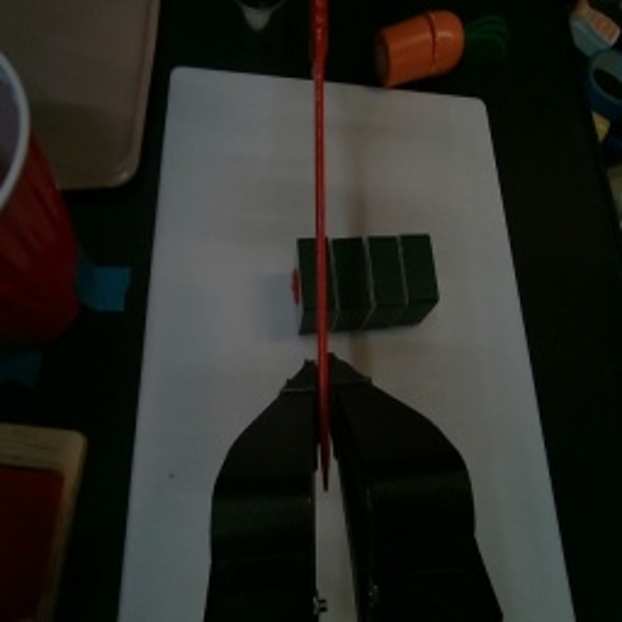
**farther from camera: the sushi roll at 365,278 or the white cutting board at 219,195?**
white cutting board

